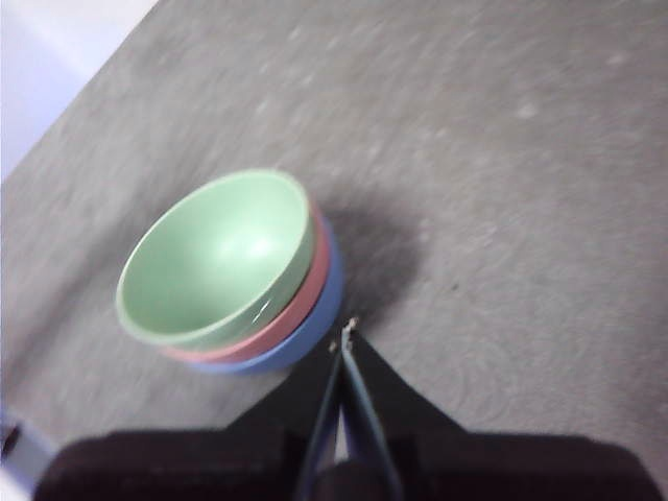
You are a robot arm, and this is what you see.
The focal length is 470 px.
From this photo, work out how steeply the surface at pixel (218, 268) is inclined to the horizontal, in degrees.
56°
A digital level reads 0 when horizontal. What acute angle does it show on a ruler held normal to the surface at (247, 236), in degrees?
27°
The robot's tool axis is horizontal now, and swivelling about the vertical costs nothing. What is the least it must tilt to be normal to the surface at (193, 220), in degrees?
14°
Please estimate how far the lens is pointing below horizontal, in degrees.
50°
